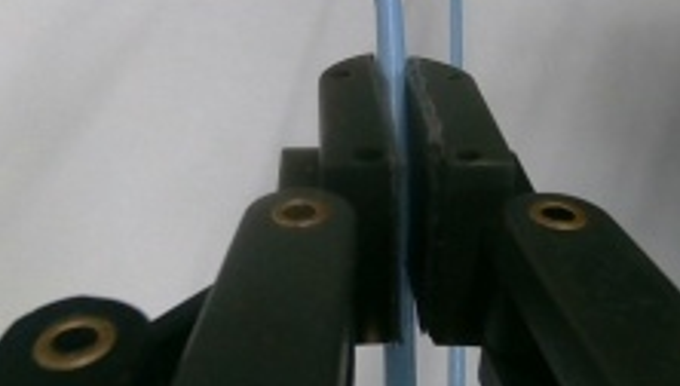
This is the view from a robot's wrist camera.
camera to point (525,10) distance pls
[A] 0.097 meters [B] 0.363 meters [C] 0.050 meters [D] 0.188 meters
[B] 0.363 meters
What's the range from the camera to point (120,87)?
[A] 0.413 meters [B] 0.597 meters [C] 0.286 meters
[C] 0.286 meters
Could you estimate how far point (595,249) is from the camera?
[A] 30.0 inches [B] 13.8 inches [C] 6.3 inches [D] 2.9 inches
[D] 2.9 inches
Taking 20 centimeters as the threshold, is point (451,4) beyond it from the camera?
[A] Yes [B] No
[A] Yes
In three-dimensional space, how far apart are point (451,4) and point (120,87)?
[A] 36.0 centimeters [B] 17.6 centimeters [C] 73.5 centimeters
[B] 17.6 centimeters
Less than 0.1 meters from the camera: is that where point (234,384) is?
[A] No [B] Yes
[B] Yes
